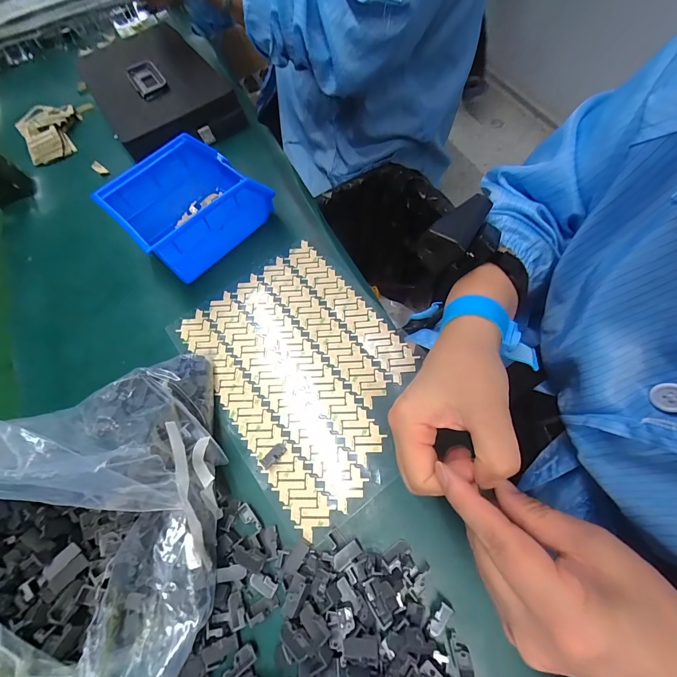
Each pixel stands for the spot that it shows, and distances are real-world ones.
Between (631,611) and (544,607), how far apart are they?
3.4 centimetres

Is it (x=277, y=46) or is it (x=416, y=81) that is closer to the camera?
(x=277, y=46)

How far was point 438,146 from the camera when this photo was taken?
605 mm

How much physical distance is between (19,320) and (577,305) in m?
0.535

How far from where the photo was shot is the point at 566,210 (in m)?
0.248

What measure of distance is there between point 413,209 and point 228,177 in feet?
1.069

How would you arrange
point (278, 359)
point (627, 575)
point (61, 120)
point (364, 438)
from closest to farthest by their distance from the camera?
point (627, 575)
point (364, 438)
point (278, 359)
point (61, 120)

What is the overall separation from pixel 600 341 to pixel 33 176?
0.680m

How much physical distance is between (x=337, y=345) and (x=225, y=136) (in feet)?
1.145

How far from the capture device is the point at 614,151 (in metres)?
0.208

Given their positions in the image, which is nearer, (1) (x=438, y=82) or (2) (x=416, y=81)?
(2) (x=416, y=81)

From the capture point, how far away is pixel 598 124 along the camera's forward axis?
0.224 metres

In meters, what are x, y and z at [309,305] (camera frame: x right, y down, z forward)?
(-0.029, -0.034, 0.335)

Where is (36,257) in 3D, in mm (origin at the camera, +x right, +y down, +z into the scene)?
(-356, -96, 390)

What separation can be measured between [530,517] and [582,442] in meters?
0.117

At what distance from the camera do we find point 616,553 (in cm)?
14.9

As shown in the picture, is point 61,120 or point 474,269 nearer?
point 474,269

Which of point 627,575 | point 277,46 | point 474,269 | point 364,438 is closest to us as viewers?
point 627,575

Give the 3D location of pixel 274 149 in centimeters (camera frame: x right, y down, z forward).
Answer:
(-8.4, -24.6, 43.0)

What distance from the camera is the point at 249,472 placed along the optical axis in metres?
0.274

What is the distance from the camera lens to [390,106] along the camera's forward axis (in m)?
0.509

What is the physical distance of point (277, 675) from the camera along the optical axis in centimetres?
22.3

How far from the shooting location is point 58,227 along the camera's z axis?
1.329ft
